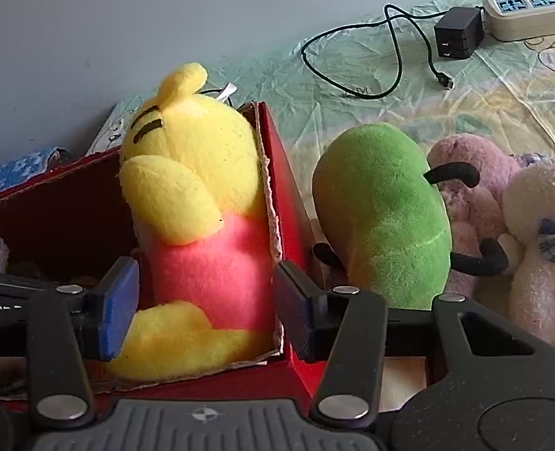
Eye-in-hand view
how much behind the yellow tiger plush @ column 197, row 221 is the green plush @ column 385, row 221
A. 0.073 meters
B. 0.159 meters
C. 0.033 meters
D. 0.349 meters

C

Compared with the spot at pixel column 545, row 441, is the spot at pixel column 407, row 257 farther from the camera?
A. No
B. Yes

B

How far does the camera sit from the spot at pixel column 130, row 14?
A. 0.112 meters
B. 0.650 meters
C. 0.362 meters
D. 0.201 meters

B

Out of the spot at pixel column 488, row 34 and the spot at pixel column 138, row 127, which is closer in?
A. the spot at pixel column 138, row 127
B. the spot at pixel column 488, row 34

A

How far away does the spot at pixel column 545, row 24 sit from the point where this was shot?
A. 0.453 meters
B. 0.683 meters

A

